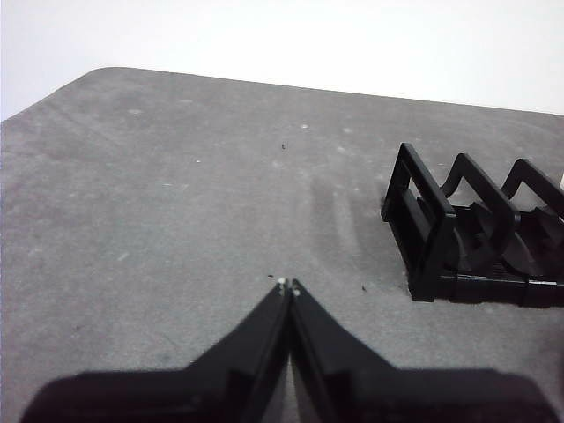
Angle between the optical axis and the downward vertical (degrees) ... 57
